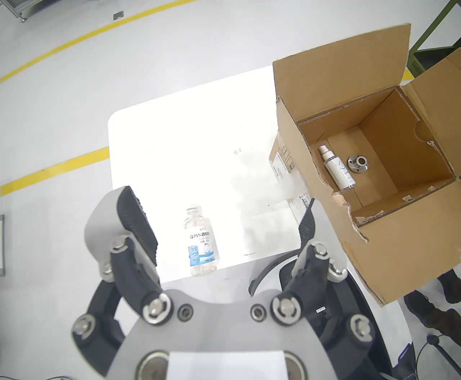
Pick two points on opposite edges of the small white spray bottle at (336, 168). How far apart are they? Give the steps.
True span ~ 13.3 cm
Opposite edges: (322, 145), (348, 188)
Span in pixels = sqrt((348 - 322)**2 + (188 - 145)**2) = 50 px
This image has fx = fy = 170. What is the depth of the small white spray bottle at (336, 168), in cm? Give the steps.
Distance from the camera = focal length * true span / span in pixels = 170 * 13.3 / 50 = 45.2 cm
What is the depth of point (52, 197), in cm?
116.7
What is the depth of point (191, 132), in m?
0.53
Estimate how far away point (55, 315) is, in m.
1.01
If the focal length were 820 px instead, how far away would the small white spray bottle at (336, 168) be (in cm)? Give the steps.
Distance from the camera = focal length * true span / span in pixels = 820 * 13.3 / 50 = 218.1 cm
